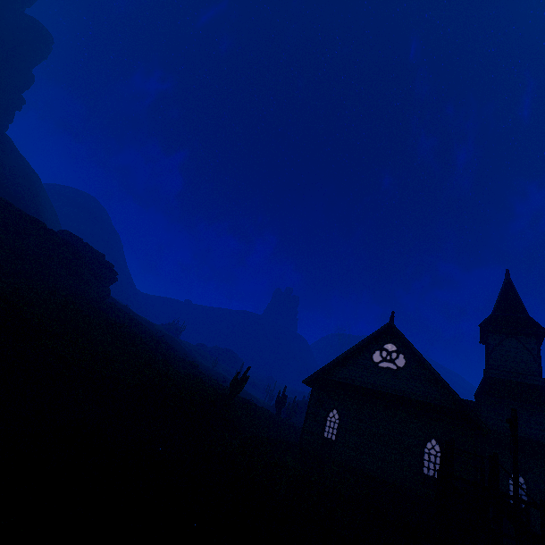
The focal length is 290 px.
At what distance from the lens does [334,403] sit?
19.8 m

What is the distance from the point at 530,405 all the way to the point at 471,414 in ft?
25.1

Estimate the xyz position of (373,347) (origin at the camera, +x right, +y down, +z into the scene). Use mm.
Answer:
(7246, 5351, 20416)

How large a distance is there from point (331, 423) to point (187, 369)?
51.7ft

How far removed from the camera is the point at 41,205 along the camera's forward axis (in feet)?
181

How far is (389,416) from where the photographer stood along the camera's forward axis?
1763 centimetres

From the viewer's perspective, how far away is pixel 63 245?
33.3m

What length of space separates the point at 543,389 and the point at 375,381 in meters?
11.5

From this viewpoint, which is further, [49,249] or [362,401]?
[49,249]

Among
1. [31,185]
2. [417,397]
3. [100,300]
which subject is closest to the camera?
[417,397]

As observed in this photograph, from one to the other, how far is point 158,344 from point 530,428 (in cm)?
3501

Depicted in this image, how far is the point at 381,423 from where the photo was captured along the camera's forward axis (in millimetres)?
17682

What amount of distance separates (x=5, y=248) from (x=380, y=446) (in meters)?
31.0

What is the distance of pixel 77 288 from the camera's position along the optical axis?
30128 millimetres

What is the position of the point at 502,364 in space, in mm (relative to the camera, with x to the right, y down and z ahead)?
(17279, 6923, 21133)

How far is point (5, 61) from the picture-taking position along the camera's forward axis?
2125 inches

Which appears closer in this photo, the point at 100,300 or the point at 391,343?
the point at 391,343

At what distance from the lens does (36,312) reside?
16.2m

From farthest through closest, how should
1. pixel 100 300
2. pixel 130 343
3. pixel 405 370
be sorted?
pixel 100 300 → pixel 130 343 → pixel 405 370

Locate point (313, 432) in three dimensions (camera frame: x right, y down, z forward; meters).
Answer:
(2.80, 10.98, 19.49)

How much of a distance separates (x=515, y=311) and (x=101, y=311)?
35.8 metres

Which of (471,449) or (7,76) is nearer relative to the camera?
(471,449)
